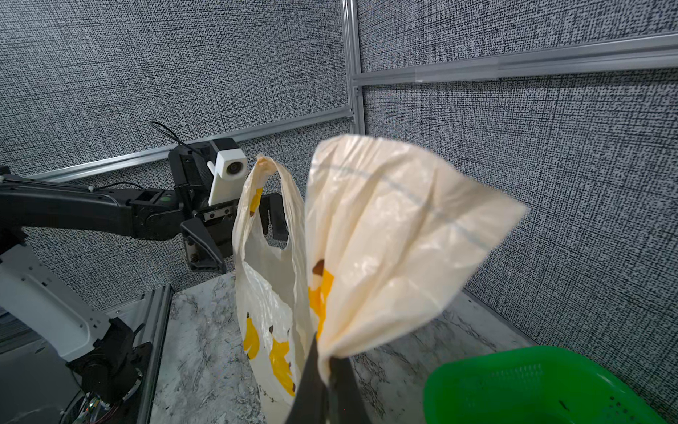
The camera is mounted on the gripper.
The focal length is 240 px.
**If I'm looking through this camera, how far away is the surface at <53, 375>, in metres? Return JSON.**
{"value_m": 0.545}

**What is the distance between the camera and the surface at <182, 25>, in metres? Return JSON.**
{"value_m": 0.585}

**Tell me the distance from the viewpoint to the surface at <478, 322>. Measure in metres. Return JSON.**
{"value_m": 0.566}

